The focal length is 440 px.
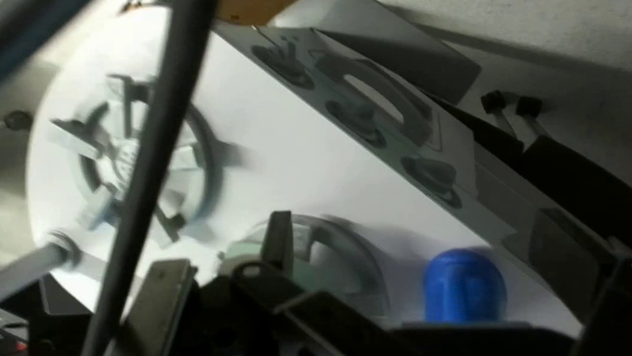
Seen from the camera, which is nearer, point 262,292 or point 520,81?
point 262,292

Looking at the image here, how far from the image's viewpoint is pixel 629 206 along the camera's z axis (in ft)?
2.051

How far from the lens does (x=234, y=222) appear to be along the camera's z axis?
1.165ft

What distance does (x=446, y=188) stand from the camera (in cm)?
32.9

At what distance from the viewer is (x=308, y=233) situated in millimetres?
305

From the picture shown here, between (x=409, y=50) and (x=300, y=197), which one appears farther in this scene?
(x=409, y=50)

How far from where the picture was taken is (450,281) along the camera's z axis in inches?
10.07

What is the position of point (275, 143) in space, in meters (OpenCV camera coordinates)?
(-0.030, -0.025, 0.322)

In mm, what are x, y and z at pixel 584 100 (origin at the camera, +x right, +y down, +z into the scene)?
(645, -186, 1037)

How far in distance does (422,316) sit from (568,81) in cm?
95.0

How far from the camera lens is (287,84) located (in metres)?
0.315

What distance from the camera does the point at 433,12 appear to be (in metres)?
1.102

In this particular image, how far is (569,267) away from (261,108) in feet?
0.765

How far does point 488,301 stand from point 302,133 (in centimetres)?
16.2

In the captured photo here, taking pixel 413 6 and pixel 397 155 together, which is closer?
pixel 397 155

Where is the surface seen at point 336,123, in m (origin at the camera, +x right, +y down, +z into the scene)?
(0.014, -0.037, 0.306)

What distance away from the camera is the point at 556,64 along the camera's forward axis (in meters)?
1.038

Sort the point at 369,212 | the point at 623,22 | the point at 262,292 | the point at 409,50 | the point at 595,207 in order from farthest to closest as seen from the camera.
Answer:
the point at 623,22 → the point at 595,207 → the point at 409,50 → the point at 369,212 → the point at 262,292

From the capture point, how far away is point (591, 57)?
3.307ft

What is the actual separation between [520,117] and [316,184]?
939mm

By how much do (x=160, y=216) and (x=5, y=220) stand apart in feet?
6.479

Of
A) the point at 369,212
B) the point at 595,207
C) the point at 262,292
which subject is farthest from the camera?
the point at 595,207

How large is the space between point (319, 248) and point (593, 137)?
3.299 feet
